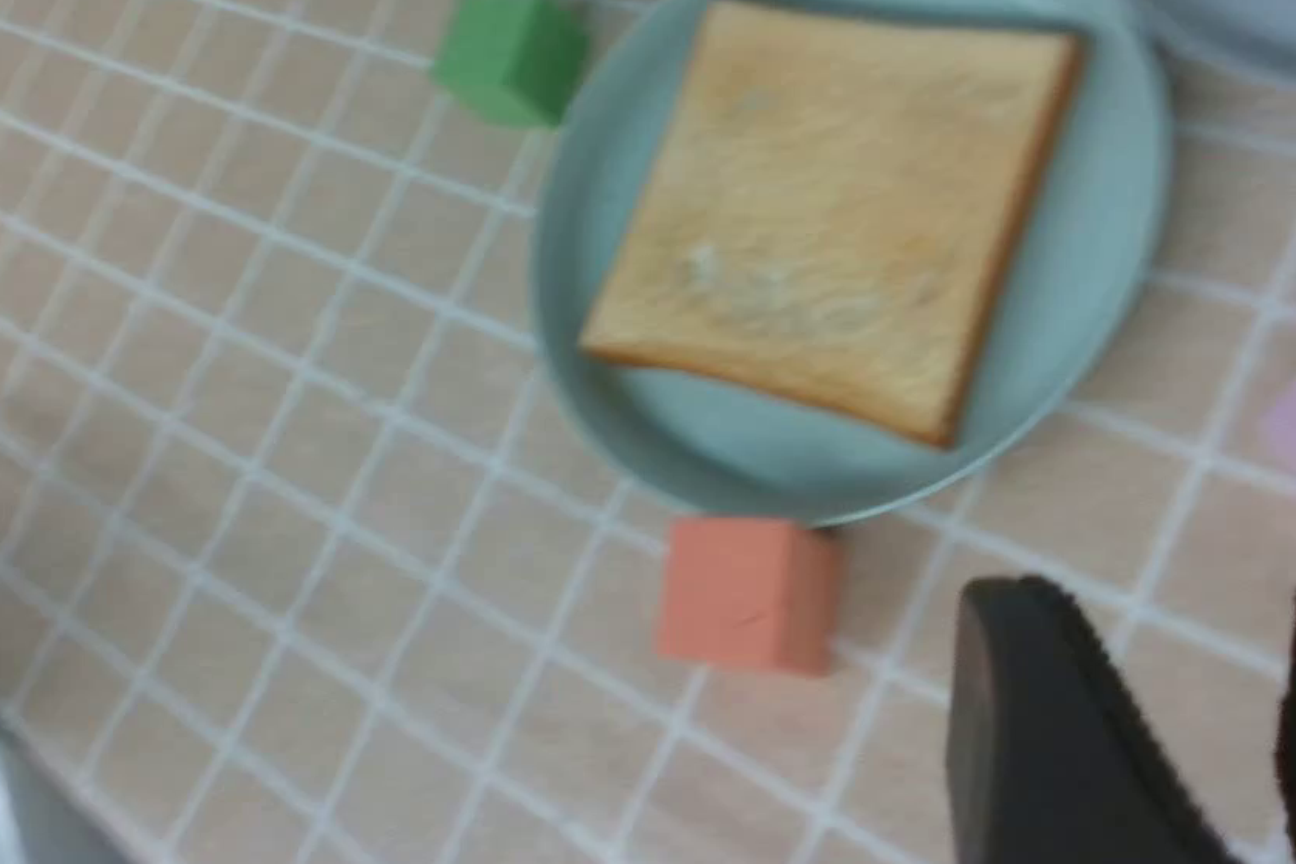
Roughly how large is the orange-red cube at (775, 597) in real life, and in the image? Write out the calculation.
Physical span ≈ 4.7 cm
Endpoints: (664, 583), (839, 606)
Apparent span = √((839 − 664)² + (606 − 583)²) = 177 px
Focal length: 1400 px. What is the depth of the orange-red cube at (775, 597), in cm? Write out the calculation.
Depth = focal length × physical span / apparent span = 1400 × 4.7 / 177 = 37.2 cm
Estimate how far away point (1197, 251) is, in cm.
36.1
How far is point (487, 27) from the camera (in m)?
0.471
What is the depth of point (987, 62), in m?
0.386
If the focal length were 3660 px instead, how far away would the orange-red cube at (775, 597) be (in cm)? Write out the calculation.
Depth = focal length × physical span / apparent span = 3660 × 4.7 / 177 = 97.2 cm
